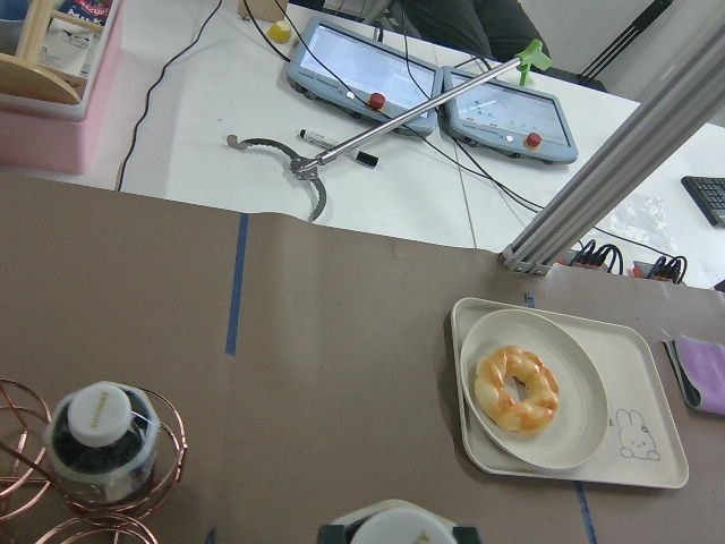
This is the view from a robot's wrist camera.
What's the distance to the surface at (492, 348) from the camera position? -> 64.4 centimetres.
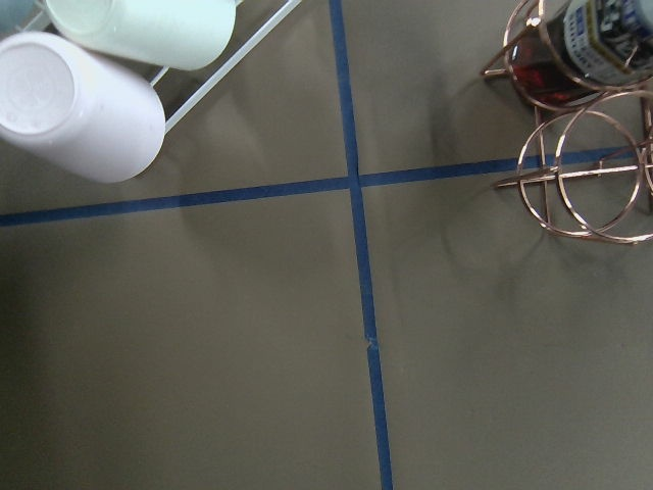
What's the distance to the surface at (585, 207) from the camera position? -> 38.5 centimetres.
